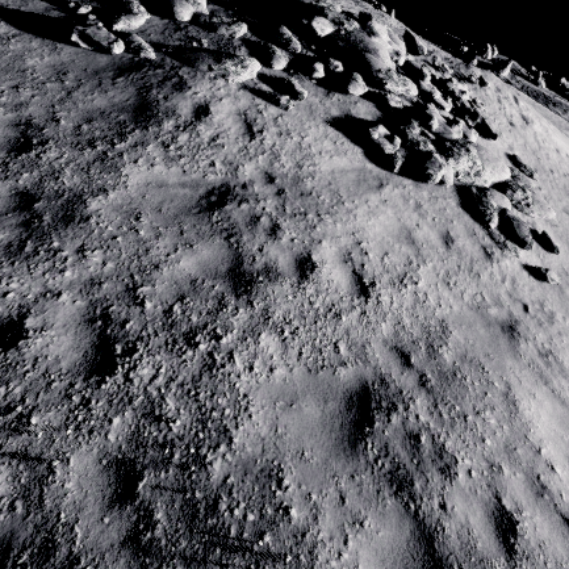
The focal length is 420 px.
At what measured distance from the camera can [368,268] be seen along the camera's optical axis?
7388 mm

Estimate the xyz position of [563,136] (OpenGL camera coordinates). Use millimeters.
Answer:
(14811, 7909, -23105)

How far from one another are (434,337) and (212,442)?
4.20 meters

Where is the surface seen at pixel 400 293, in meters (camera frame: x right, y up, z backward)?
(1.98, -0.16, -7.34)

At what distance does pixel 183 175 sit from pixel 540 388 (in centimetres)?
694

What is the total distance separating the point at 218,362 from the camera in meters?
4.97

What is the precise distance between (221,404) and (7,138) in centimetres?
543

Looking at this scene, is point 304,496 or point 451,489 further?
point 451,489

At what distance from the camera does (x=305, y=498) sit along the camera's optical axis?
417 cm

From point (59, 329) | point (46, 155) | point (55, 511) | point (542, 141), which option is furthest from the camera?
point (542, 141)

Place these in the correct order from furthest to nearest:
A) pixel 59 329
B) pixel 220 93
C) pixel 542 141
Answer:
pixel 542 141, pixel 220 93, pixel 59 329

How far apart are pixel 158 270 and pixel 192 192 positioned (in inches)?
77.1

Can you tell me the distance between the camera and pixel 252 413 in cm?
467

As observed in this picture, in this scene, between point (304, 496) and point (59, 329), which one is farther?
point (59, 329)

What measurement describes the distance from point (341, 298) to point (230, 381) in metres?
2.47

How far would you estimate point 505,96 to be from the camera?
19.0 meters

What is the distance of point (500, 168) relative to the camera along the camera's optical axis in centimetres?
1200

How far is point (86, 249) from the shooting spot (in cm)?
546

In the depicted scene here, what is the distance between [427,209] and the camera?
9727mm

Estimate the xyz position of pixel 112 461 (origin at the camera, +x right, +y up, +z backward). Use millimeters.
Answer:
(-1612, -1657, -3847)

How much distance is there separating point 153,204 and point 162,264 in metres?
1.31

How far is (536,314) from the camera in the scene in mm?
8827

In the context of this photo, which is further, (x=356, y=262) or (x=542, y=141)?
(x=542, y=141)
